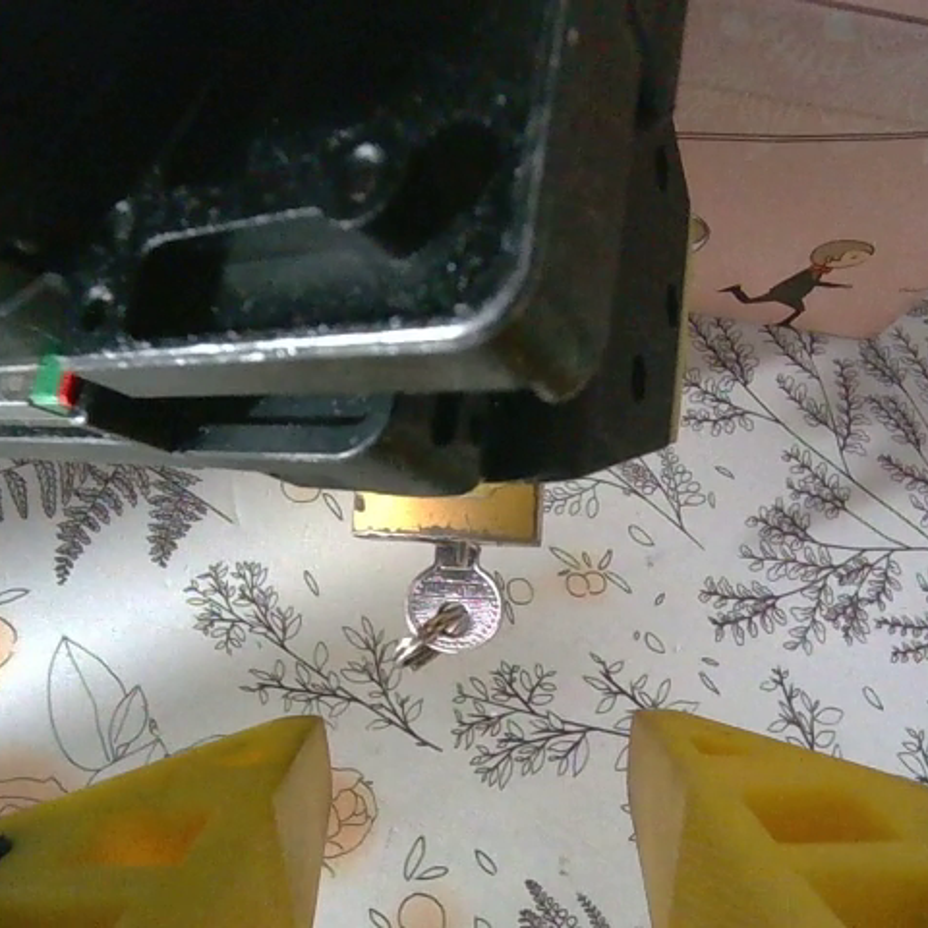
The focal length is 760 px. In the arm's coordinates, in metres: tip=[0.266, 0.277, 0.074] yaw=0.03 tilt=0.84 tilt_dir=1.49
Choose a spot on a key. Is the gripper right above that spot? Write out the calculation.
Key: at (451, 598)
Spot straight below the gripper: (441, 762)
Offset right in the picture ≈ -0.001 m
Offset up in the picture ≈ 0.025 m
Picture right, in the arm's axes = (cos(yaw), sin(yaw)) = (cos(0.03), sin(0.03)) = (1.000, 0.030)
Picture up, in the arm's axes = (-sin(yaw), cos(yaw)) = (-0.030, 1.000)
Move = offset right × picture right + offset up × picture up = -0.001 × (1.000, 0.030) + 0.025 × (-0.030, 1.000) = (-0.002, 0.025) m
Goal = tip + move = (0.266, 0.277) + (-0.002, 0.025) = (0.264, 0.302) m
Length of the move = √((-0.002)² + 0.025²) = 0.025 m
Lined up (within 0.02 m)? 0.025 ≥ 0.02, so no
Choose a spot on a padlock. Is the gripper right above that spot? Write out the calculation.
Padlock: at (449, 515)
Spot straight below the gripper: (441, 762)
Offset right in the picture ≈ -0.003 m
Offset up in the picture ≈ 0.035 m
Picture right, in the arm's axes = (cos(yaw), sin(yaw)) = (cos(0.03), sin(0.03)) = (1.000, 0.030)
Picture up, in the arm's axes = (-sin(yaw), cos(yaw)) = (-0.030, 1.000)
Move = offset right × picture right + offset up × picture up = -0.003 × (1.000, 0.030) + 0.035 × (-0.030, 1.000) = (-0.004, 0.035) m
Goal = tip + move = (0.266, 0.277) + (-0.004, 0.035) = (0.262, 0.312) m
Length of the move = √((-0.004)² + 0.035²) = 0.035 m
Lined up (within 0.02 m)? 0.035 ≥ 0.02, so no
